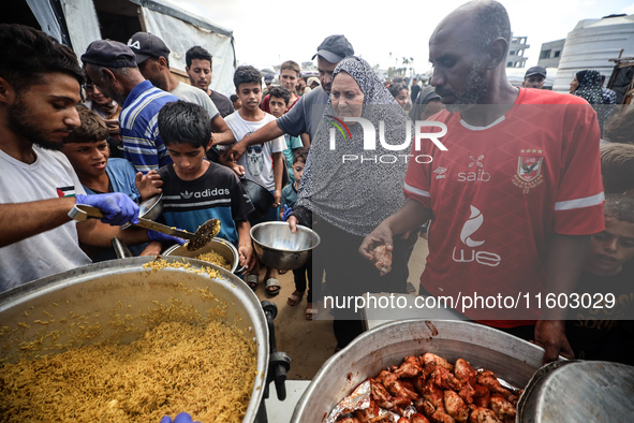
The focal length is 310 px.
Prompt: Is the striped sleeve at (580, 176) more remote from the camera than the stainless steel bowl at (209, 247)? (Y/N)
Response: N

Prompt: Using depth, how far is the striped sleeve at (580, 176) from the blue latex glove at (112, 207)? Reply in plain English.
Response: Around 1.150 meters.

Prompt: How far is the blue latex glove at (112, 207) from where the picture was taken? Reply in plain English.
Response: 0.741 meters or so.

Prompt: Which is at a greater distance from the camera, the point at (553, 201) or the point at (370, 110)? Reply in plain English.
Response: That would be the point at (370, 110).

Prompt: The point at (489, 215) is how far from the camera? Reply in plain English.
Response: 0.865 meters from the camera.

Prompt: Estimate how far from the lens the point at (186, 265) is. Reply in plain English.
Response: That's 0.766 meters.

Prompt: What's the distance between the stainless steel bowl at (209, 247) and the point at (489, 215)? Reply in plain English.
Response: Close to 0.940 meters.

Prompt: What is the Euclidean distance between the point at (370, 110) and the point at (553, 201)? Reply in plain English.
Response: ~0.701 meters

